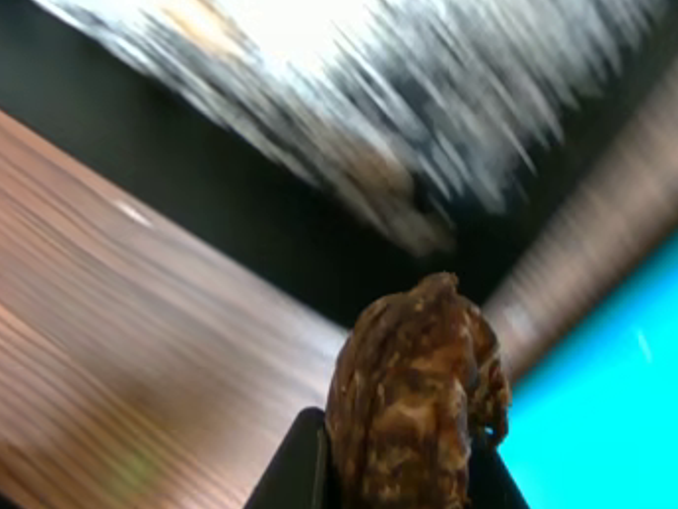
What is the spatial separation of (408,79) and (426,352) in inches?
4.13

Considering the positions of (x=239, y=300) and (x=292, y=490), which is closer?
(x=292, y=490)

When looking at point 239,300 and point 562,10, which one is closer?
point 562,10

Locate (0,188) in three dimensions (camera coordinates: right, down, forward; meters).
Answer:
(-0.109, -0.022, 0.215)

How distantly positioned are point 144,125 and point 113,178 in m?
0.022

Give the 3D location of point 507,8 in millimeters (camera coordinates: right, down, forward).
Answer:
(41, -60, 150)

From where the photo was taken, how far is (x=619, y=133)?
0.513ft

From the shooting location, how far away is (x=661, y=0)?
5.54 inches

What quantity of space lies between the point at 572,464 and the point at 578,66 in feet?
0.400

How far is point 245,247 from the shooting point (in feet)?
0.650

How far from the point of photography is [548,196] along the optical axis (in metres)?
0.167

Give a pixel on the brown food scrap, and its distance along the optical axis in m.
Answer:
(420,405), 0.070 m

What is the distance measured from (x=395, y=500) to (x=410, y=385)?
0.012 m

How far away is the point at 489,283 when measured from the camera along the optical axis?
182 mm

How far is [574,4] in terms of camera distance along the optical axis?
0.479 ft

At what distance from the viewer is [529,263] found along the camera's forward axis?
177 mm

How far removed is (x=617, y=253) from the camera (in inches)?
6.66

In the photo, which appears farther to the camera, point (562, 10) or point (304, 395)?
point (304, 395)
